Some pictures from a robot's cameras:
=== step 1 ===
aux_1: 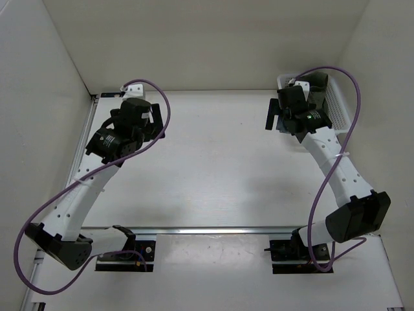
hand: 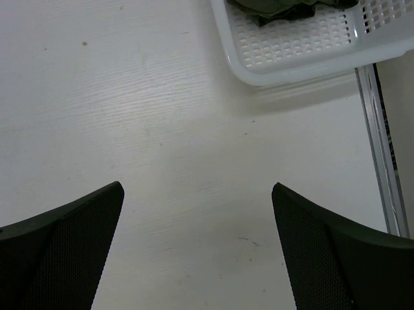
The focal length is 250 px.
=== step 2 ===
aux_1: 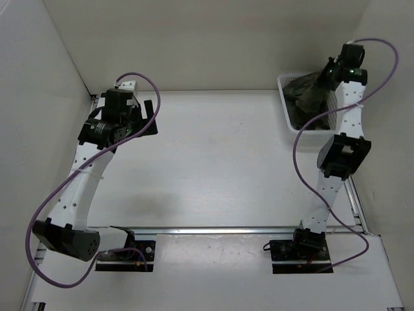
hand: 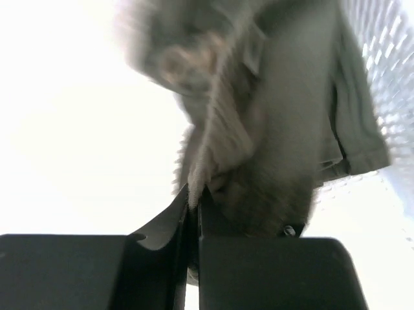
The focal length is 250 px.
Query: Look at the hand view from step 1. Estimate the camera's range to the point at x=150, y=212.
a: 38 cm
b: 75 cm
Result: a
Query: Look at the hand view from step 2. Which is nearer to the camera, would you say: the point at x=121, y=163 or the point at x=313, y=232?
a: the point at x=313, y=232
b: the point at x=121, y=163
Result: a
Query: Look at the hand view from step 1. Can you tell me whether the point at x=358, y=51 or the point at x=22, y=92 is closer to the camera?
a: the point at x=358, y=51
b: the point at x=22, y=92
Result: a
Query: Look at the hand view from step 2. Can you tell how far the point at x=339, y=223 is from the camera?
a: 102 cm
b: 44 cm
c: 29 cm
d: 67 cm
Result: c
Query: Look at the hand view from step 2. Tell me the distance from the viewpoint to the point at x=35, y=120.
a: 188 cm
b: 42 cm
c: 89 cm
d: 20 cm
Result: b
